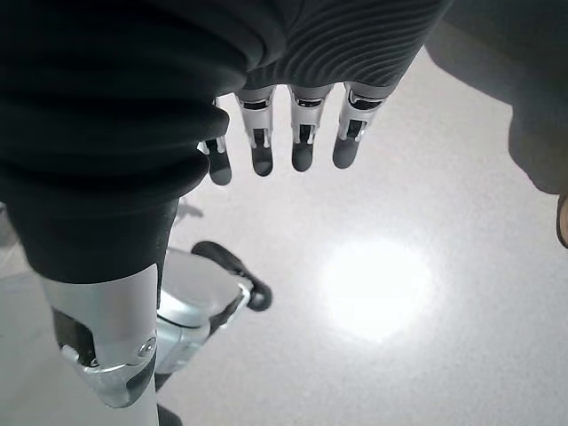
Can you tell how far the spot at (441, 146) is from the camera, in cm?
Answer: 62.8
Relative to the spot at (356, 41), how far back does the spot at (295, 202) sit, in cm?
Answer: 54.6
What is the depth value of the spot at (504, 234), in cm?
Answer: 59.7
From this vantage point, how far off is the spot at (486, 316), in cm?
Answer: 57.1
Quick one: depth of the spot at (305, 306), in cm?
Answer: 57.8
